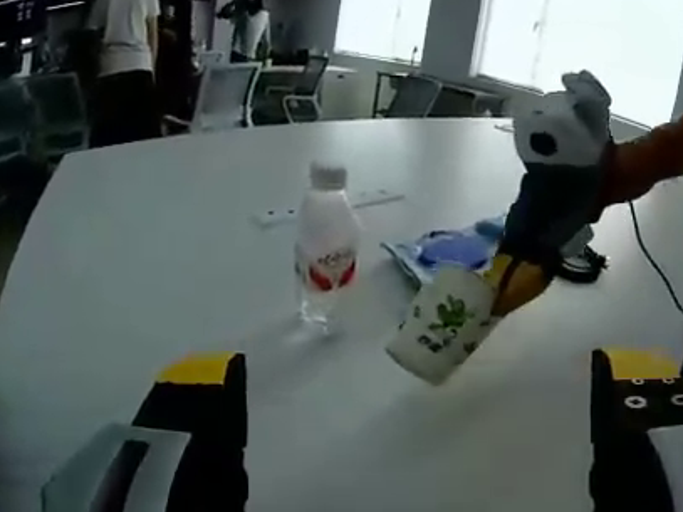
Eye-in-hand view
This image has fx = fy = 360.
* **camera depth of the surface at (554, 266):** 23.5 cm
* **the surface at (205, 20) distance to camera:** 485.3 cm
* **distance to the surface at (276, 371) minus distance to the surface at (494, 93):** -213.4 cm
